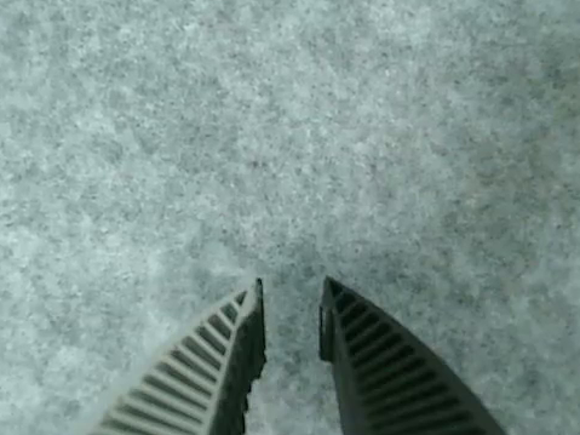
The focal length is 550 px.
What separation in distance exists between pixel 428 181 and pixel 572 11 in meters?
0.06

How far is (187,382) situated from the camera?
98mm

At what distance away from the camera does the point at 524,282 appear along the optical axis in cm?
13.9

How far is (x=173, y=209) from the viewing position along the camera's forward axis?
0.14 meters

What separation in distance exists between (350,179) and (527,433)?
81mm

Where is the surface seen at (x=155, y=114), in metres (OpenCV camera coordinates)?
(-0.033, -0.026, 0.139)

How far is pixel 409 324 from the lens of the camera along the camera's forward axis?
14.0 cm

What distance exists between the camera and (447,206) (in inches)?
5.48

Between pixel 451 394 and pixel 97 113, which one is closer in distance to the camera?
pixel 451 394

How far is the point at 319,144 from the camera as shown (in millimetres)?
139

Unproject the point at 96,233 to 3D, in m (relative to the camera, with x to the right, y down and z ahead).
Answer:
(-0.048, 0.004, 0.140)

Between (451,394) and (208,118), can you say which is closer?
(451,394)

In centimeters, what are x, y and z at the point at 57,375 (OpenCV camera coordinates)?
(-5.8, 4.0, 14.1)

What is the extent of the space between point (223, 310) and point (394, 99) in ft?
0.22

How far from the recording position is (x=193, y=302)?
14.0 centimetres

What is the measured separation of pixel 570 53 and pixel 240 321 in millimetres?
108

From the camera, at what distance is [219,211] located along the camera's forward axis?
140mm

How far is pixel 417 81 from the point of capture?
139 millimetres

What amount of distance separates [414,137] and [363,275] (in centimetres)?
3.8

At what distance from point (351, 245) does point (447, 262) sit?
1.00 inches
